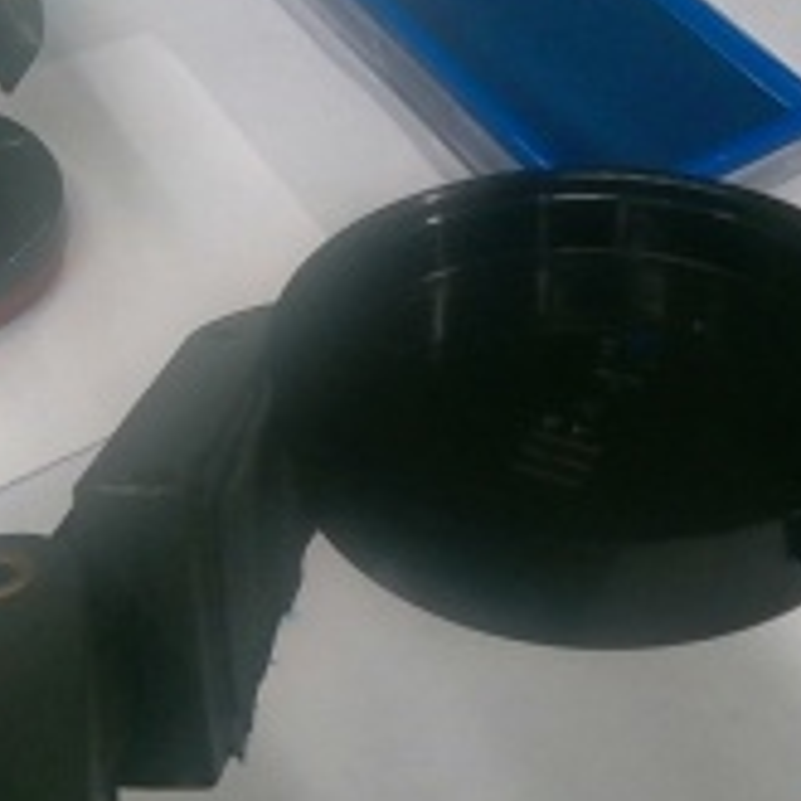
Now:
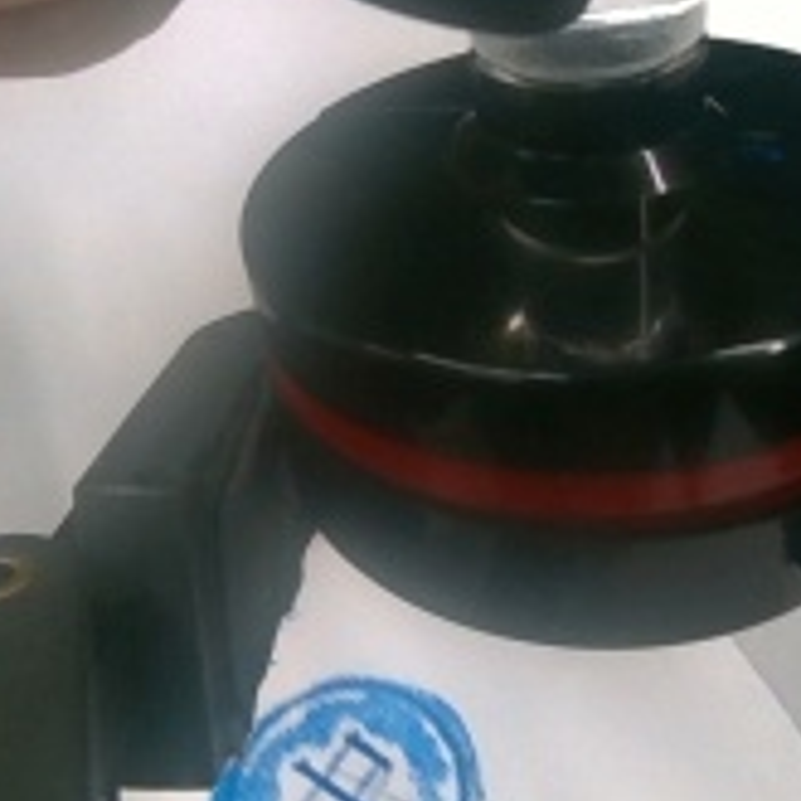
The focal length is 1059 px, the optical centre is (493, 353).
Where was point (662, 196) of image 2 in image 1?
moved
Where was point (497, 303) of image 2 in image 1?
moved
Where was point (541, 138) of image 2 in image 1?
moved
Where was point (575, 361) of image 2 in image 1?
moved
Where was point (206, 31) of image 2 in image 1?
out of view
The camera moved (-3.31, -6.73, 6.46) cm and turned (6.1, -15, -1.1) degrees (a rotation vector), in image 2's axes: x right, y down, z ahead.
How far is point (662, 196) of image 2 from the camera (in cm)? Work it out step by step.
Match in image 1: it moved, so can't triangulate
Estimated depth ≈ 7.8 cm
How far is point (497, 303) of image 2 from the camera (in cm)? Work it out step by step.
Match in image 1: it moved, so can't triangulate
Estimated depth ≈ 7.5 cm
